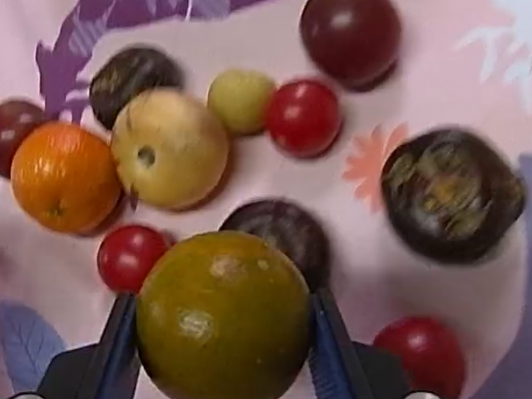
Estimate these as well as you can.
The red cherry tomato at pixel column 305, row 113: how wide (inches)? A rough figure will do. approximately 1 inch
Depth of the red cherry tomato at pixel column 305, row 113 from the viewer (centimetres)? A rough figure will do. approximately 19 centimetres
